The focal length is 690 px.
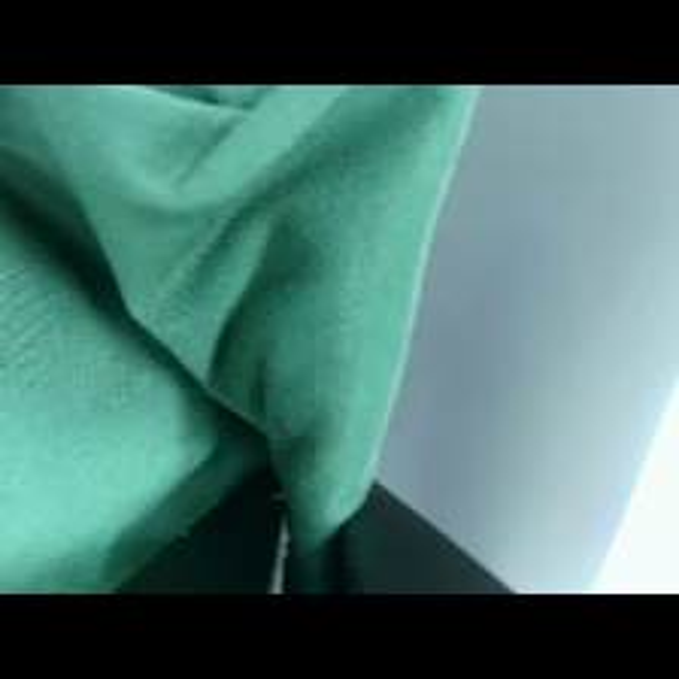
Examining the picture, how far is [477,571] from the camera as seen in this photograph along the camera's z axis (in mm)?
127
